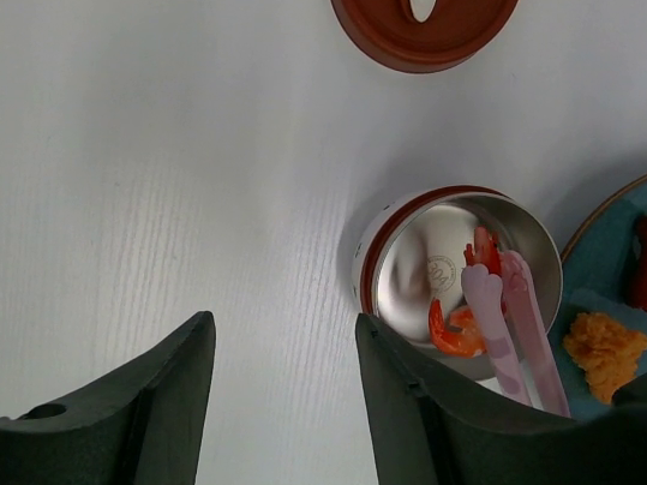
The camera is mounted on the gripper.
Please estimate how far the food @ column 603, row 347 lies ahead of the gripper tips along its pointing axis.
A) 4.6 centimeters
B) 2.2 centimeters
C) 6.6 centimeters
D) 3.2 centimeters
C) 6.6 centimeters
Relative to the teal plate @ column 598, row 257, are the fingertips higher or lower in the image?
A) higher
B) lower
B) lower
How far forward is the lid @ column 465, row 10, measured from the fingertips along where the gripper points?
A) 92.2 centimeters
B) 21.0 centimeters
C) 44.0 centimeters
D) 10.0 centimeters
B) 21.0 centimeters
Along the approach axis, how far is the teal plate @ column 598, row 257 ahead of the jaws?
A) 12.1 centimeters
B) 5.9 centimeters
A) 12.1 centimeters
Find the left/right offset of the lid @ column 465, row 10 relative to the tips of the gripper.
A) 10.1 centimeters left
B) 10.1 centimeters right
B) 10.1 centimeters right
